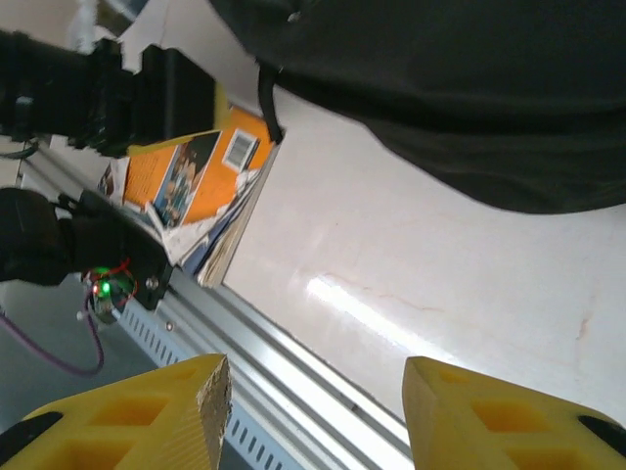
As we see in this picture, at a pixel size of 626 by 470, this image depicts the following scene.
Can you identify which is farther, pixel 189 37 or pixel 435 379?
pixel 189 37

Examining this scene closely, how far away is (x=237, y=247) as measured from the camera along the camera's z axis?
0.368 metres

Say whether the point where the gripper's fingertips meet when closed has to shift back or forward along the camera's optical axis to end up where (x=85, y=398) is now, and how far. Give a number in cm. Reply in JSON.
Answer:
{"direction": "back", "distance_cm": 2.5}

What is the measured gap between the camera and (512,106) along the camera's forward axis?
132 millimetres

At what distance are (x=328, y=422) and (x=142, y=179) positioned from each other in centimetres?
31.7

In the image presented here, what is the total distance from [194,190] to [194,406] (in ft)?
1.100

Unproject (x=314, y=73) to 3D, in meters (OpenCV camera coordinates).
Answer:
(0.002, -0.077, 0.182)

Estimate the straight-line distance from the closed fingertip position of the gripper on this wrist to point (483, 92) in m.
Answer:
0.110

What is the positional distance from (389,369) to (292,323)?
9.0 centimetres

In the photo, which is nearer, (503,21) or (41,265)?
(503,21)

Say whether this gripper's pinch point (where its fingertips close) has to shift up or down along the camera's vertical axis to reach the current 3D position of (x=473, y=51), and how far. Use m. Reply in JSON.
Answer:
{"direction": "up", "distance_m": 0.098}

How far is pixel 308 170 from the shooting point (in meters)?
0.322

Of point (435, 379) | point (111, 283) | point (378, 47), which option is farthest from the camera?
point (111, 283)

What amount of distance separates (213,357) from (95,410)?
1.04 inches

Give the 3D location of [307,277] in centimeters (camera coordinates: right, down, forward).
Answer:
(-0.3, 3.5, 32.1)

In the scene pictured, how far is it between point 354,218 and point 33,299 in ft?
1.839

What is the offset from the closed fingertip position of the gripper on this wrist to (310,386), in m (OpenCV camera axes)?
(-0.002, 0.091, 0.223)

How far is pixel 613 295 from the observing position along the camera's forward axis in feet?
0.694

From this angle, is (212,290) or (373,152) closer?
(373,152)

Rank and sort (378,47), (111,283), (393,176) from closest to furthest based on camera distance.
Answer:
(378,47)
(393,176)
(111,283)

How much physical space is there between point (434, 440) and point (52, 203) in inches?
17.08

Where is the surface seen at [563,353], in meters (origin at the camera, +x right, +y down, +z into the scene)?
(0.148, 0.070, 0.223)

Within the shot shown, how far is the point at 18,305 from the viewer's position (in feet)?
2.035

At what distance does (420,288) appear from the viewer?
27.0 cm

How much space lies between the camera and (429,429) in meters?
0.075

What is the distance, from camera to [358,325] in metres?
0.295

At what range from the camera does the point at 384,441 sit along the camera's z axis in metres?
0.281
